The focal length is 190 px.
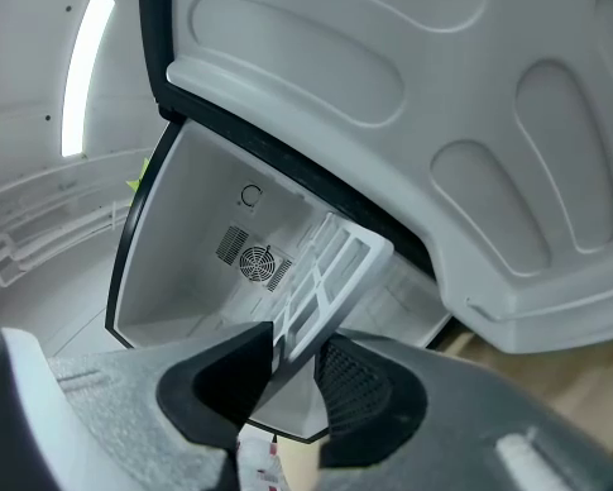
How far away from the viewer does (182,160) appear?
196 millimetres

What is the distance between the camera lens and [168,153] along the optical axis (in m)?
0.18

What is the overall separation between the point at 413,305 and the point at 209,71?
0.39m

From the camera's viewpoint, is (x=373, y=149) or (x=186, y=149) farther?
(x=186, y=149)

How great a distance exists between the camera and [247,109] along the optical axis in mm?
102

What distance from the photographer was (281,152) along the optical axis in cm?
12.5

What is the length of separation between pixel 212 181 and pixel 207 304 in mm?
311

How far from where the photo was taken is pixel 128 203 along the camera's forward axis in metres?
1.73

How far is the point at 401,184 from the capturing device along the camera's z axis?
4.04 inches

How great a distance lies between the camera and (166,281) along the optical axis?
34.4 centimetres

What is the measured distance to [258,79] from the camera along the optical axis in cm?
8.8

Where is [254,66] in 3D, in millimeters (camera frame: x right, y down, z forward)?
(-30, -104, 83)

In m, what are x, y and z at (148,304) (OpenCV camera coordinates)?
(-0.307, 0.120, 0.301)

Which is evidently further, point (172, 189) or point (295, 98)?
point (172, 189)

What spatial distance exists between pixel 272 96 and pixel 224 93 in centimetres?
3.7

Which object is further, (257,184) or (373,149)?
(257,184)

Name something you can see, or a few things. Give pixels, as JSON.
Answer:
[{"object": "white grid shelf", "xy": [334, 271]}]

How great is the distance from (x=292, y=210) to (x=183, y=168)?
23.0cm
